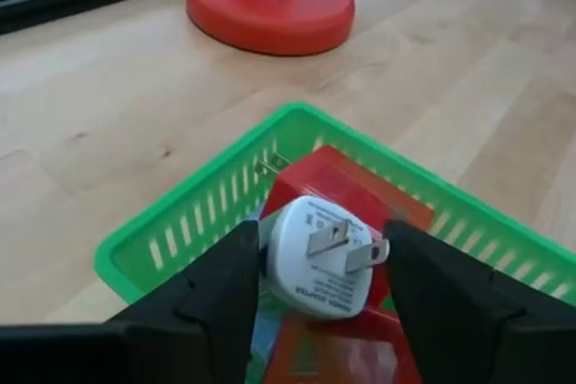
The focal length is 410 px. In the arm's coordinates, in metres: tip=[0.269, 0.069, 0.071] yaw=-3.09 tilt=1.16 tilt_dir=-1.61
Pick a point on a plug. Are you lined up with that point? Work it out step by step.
Plug: pixel (324, 254)
Spot straight below the gripper: (319, 233)
Error right in the picture ≈ -0.001 m
Error up in the picture ≈ -0.010 m
Picture right, in the arm's axes = (cos(yaw), sin(yaw)) = (cos(-3.09), sin(-3.09)) = (-0.999, -0.052)
Picture up, in the arm's axes = (-sin(yaw), cos(yaw)) = (0.052, -0.999)
Move = error right × picture right + error up × picture up = -0.001 × (-0.999, -0.052) + (-0.010) × (0.052, -0.999) = (0.000, 0.010) m
Target = tip + move = (0.269, 0.069) + (0.000, 0.010) = (0.269, 0.079) m
Distance to move = √(0.000² + 0.010²) = 0.010 m
Lined up (within 0.02 m)? 0.010 < 0.02, so yes
